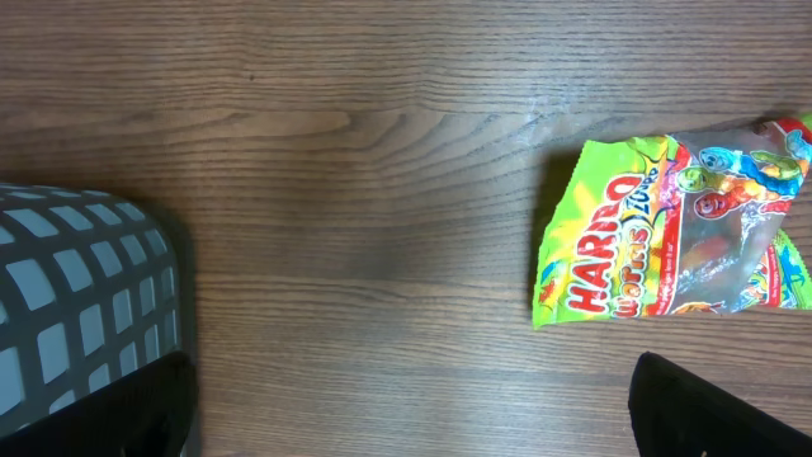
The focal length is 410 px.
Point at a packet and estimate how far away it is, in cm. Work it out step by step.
Pixel: (661, 232)
Edge pixels: (666, 137), (679, 311)
Apparent size = √((679 - 666)² + (311 - 137)²) = 174 px
Real size ≈ 11.4 cm
Depth = focal length · real size / apparent size = 410 · 11.4 / 174 = 26.9 cm
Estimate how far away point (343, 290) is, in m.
0.32
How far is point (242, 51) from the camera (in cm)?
28.7
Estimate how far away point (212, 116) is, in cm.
29.8
